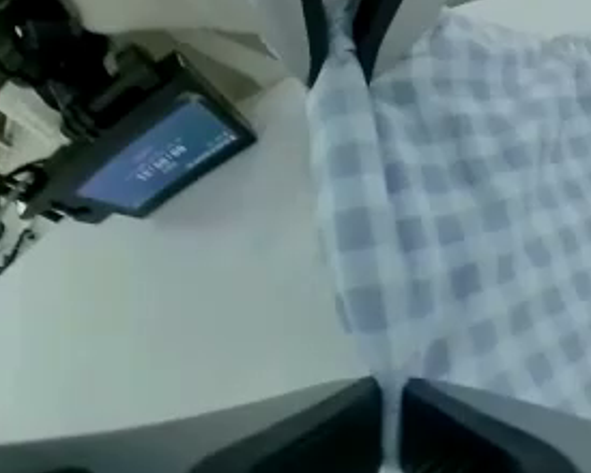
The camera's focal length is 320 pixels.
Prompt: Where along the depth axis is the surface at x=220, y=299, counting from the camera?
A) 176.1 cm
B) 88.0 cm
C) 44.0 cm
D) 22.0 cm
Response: D

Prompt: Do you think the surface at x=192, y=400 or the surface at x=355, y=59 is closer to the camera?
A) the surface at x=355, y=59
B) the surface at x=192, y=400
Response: A

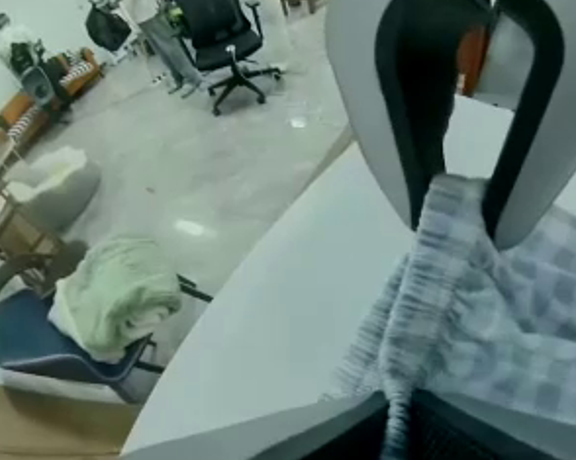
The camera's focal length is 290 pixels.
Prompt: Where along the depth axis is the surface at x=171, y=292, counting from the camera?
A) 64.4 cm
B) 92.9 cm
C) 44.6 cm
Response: B

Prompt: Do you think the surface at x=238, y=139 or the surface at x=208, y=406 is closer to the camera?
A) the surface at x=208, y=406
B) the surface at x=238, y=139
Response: A

